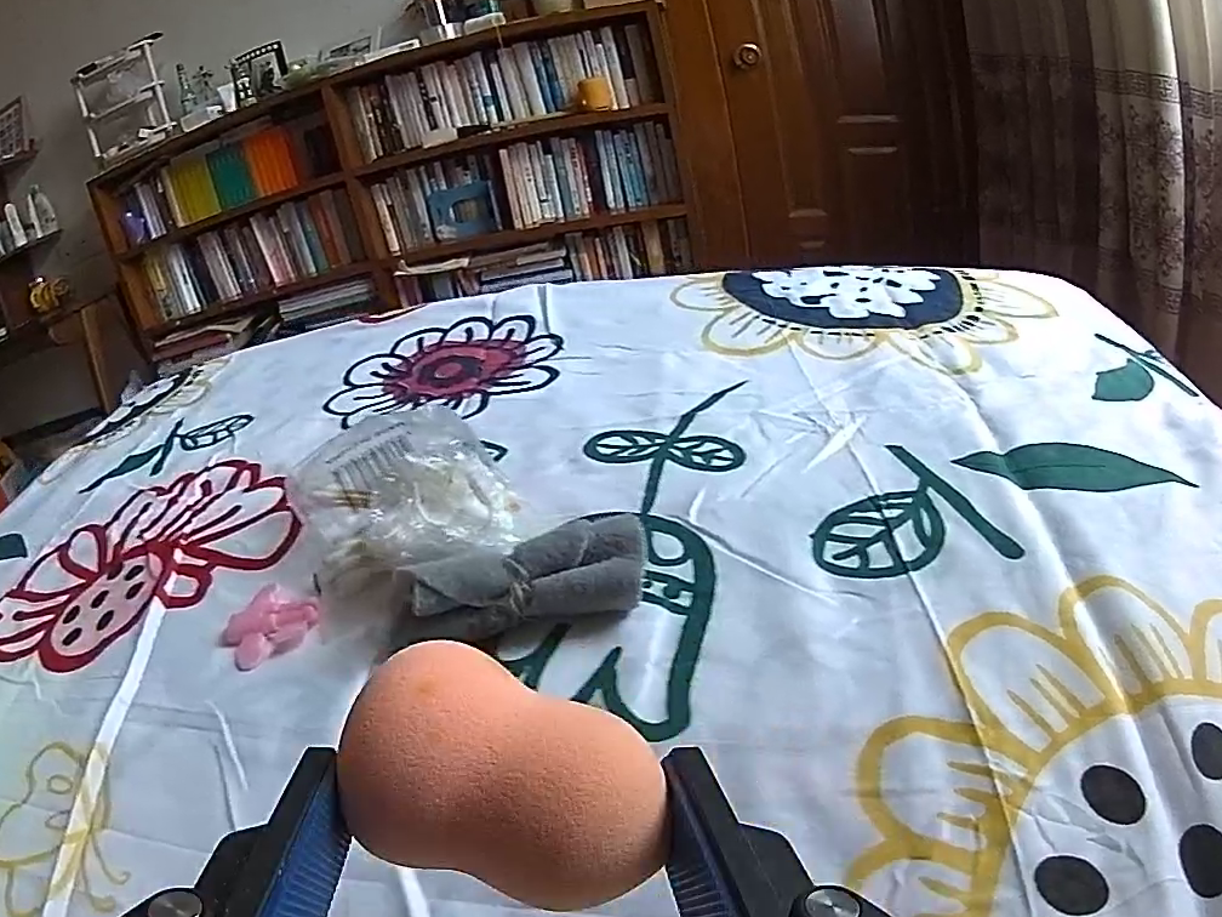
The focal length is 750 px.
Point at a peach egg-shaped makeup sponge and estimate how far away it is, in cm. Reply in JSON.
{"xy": [507, 785], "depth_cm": 10.3}
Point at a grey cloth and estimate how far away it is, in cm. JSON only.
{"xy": [588, 565], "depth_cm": 23.3}
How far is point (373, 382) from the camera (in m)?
0.45
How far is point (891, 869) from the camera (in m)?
0.15
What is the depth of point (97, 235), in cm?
200.1
